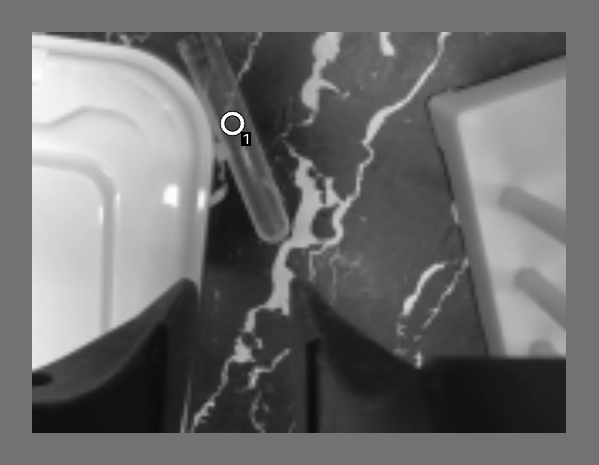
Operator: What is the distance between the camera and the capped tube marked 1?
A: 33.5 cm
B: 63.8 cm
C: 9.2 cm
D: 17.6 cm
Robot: D
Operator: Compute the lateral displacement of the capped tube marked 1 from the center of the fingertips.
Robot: Left by 0.3 cm
